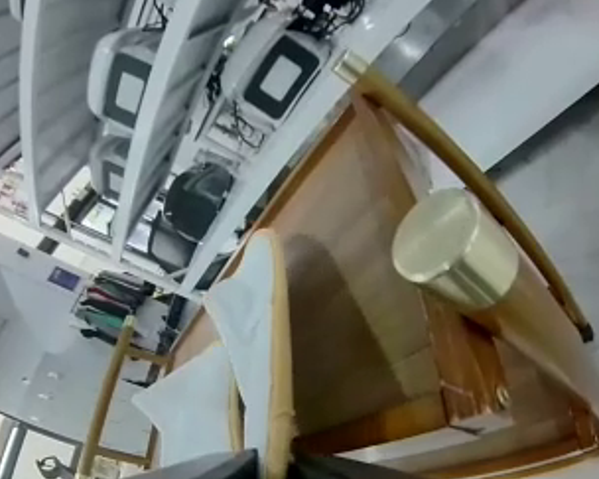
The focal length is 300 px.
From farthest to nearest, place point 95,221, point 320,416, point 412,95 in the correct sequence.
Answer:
point 95,221 > point 412,95 > point 320,416

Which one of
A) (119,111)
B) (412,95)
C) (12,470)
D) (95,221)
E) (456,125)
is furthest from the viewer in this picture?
(95,221)

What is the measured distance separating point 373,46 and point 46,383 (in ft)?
14.138

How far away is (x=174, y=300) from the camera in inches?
165.51

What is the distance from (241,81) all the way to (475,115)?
2.422ft

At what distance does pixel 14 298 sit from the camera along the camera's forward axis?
9.969 ft

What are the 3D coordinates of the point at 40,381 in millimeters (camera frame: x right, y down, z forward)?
(-3150, 1577, 2563)

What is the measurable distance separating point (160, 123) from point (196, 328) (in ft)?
2.452

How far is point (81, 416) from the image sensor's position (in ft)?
8.468

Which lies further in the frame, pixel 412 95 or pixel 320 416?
pixel 412 95

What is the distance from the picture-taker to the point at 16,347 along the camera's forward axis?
2.717 meters

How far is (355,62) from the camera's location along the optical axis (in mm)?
228

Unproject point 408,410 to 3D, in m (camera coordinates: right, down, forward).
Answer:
(0.036, 0.053, 0.083)

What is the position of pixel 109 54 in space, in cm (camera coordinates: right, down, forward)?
(-52.6, -56.5, 73.3)

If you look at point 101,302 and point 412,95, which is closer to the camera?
point 412,95

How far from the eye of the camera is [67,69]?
0.883 metres

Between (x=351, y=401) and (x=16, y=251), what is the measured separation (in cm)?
536.8

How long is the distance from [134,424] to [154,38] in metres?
3.851

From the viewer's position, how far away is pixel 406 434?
0.255ft

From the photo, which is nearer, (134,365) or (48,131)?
(48,131)

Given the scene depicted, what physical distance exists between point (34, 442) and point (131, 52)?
448.6cm

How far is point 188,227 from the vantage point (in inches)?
55.93

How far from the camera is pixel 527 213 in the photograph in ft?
2.502
